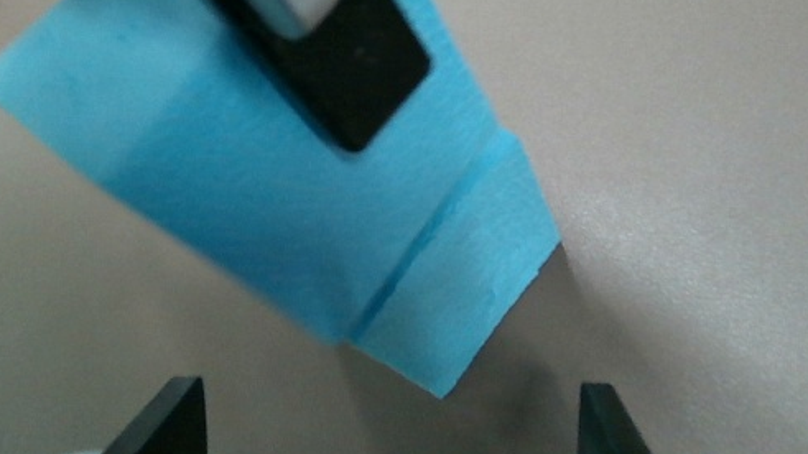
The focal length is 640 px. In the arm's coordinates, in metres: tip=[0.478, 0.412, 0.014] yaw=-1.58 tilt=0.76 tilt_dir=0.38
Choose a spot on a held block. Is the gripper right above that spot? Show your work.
Held block: at (224, 137)
Spot straight below the gripper: (398, 395)
Offset right in the picture ≈ 0.007 m, ignoring height (the point only appears left of the landing spot because of the viewpoint)
Offset up in the picture ≈ 0.019 m
Picture right, in the arm's axes = (cos(yaw), sin(yaw)) = (cos(-1.58), sin(-1.58)) = (-0.009, -1.000)
Picture up, in the arm's axes = (-sin(yaw), cos(yaw)) = (1.000, -0.009)
Move = offset right × picture right + offset up × picture up = 0.007 × (-0.009, -1.000) + 0.019 × (1.000, -0.009) = (0.019, -0.007) m
Goal = tip + move = (0.478, 0.412) + (0.019, -0.007) = (0.497, 0.405) m
Distance to move = √(0.019² + (-0.007)²) = 0.02025 m
Lined up (within 0.02 m)? 0.02025 ≥ 0.02, so no
